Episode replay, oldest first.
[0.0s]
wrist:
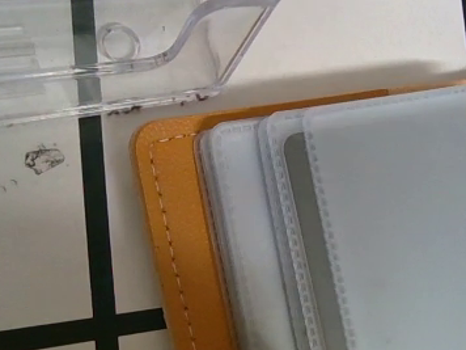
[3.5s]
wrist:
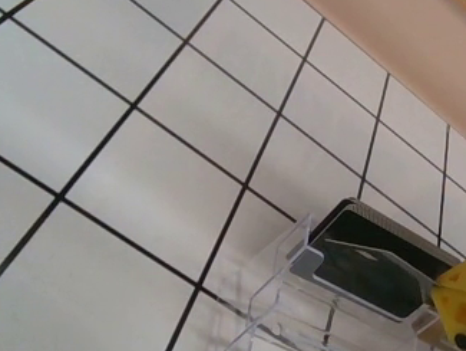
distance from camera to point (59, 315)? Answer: 30.6 centimeters
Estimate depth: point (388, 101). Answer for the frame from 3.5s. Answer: 62.0 centimeters
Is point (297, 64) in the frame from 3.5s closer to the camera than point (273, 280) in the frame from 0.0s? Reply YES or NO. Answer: NO
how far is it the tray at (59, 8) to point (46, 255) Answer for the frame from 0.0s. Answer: 4.4 centimeters
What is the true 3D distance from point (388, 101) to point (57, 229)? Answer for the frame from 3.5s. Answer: 41.0 centimeters
